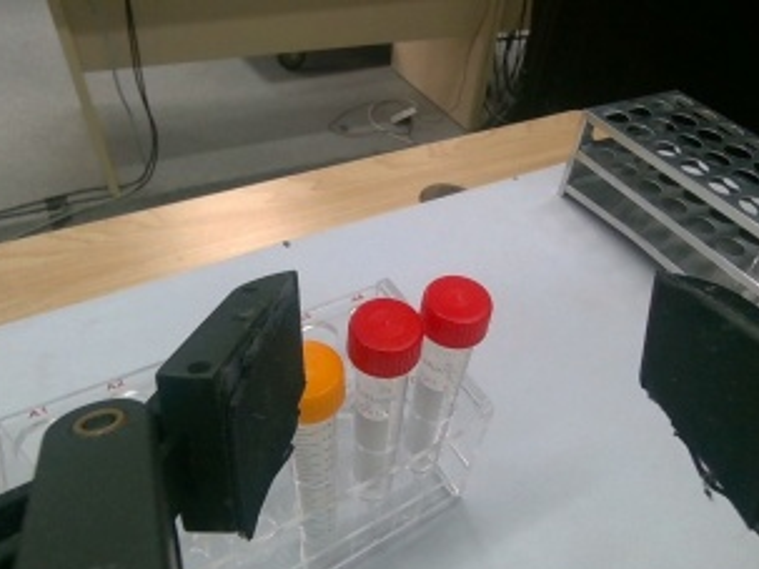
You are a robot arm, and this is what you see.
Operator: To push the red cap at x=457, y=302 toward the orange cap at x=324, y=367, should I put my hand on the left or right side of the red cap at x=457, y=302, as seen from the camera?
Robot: Right
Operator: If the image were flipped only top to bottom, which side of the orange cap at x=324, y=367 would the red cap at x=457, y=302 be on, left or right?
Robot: Right
